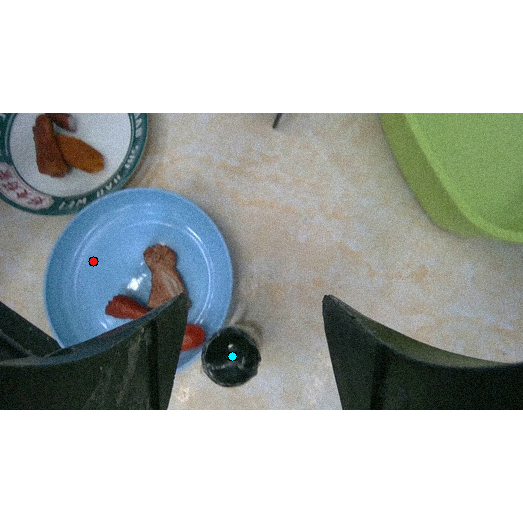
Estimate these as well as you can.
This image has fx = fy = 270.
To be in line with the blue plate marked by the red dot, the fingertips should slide 18 centimeters left.
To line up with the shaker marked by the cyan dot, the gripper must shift left.
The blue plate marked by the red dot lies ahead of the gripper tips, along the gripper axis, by 11 centimeters.
